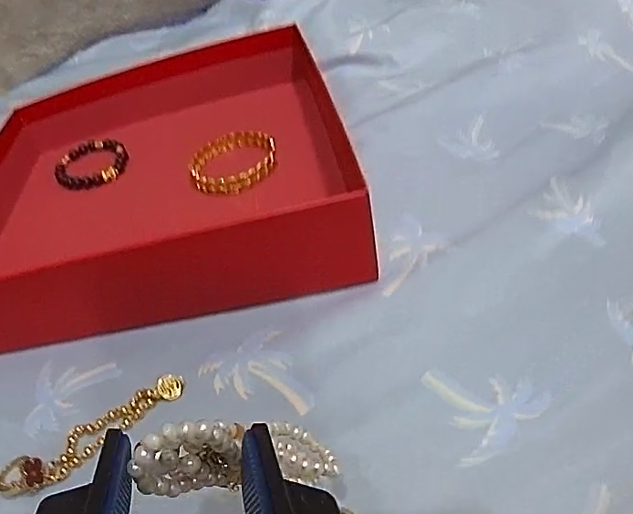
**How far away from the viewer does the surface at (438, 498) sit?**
176 millimetres

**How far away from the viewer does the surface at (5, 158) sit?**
376 millimetres

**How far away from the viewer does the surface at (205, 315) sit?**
259 millimetres

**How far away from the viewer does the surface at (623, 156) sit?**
300 millimetres

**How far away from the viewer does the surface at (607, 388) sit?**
197 millimetres

